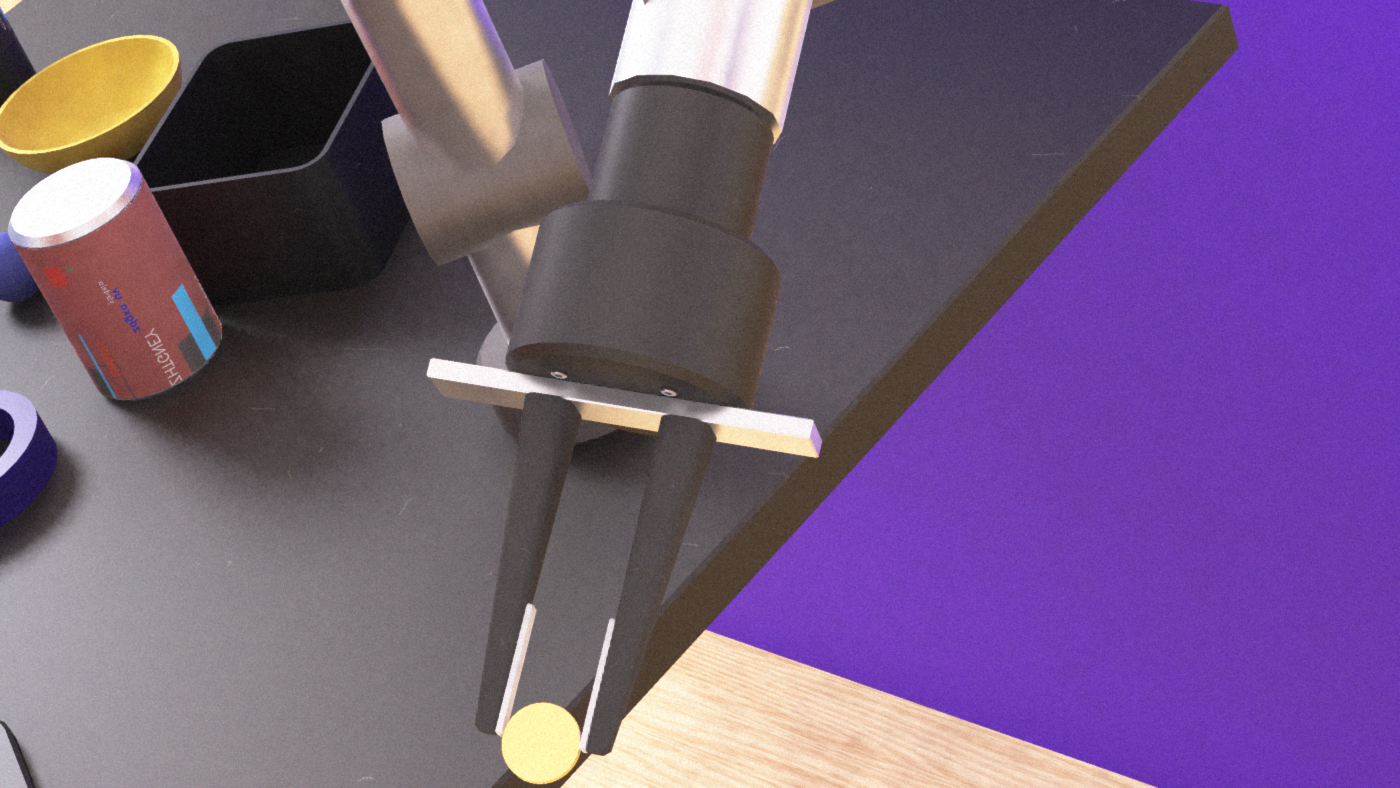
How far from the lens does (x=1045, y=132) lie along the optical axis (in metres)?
1.410

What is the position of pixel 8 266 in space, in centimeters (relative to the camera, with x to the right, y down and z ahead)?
(-38.7, -7.1, 158.5)

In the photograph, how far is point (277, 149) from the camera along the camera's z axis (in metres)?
1.645

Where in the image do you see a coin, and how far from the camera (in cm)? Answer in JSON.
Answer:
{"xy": [541, 743], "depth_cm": 81.9}

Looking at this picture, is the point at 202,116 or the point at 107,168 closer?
the point at 107,168

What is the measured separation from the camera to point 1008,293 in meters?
1.360

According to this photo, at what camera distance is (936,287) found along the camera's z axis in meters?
1.338

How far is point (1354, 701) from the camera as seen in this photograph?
2.026 m

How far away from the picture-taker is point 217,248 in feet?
4.954

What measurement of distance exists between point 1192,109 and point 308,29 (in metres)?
0.542

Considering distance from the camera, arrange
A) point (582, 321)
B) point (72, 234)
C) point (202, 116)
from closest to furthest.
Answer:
point (582, 321), point (72, 234), point (202, 116)

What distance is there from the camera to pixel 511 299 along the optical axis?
1.304 m

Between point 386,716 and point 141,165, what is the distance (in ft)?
1.424

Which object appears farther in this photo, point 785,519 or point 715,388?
point 785,519

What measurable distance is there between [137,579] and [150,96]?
18.57 inches

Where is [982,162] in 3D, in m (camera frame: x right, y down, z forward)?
(0.141, -0.115, 1.407)

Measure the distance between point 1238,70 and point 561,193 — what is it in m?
0.577

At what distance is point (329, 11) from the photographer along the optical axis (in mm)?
1773

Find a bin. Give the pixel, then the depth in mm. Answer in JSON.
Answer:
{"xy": [270, 128], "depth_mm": 1637}
